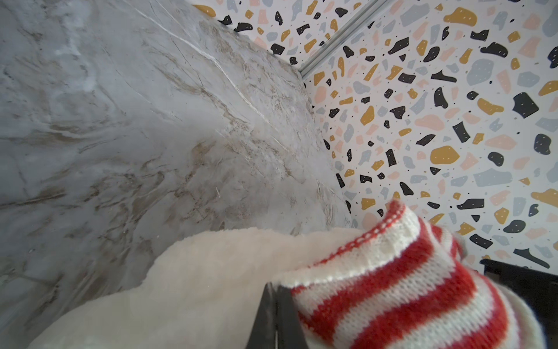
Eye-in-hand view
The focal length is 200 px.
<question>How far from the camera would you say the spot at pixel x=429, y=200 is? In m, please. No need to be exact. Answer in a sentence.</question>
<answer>The range from the camera to the spot at pixel x=429, y=200 is 0.62 meters.</answer>
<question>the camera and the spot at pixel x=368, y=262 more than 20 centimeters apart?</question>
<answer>No</answer>
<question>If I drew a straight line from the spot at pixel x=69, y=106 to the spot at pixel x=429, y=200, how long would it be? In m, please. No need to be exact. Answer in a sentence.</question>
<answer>The actual distance between the spot at pixel x=69, y=106 and the spot at pixel x=429, y=200 is close to 0.84 meters.</answer>
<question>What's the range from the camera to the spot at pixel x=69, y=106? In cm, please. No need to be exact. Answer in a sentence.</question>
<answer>The distance between the lens and the spot at pixel x=69, y=106 is 23 centimeters.</answer>
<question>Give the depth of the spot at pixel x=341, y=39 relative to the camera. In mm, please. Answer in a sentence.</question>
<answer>The spot at pixel x=341, y=39 lies at roughly 705 millimeters from the camera.</answer>
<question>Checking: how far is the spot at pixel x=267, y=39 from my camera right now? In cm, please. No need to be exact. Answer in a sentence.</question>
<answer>The camera sees the spot at pixel x=267, y=39 at a depth of 62 centimeters.</answer>
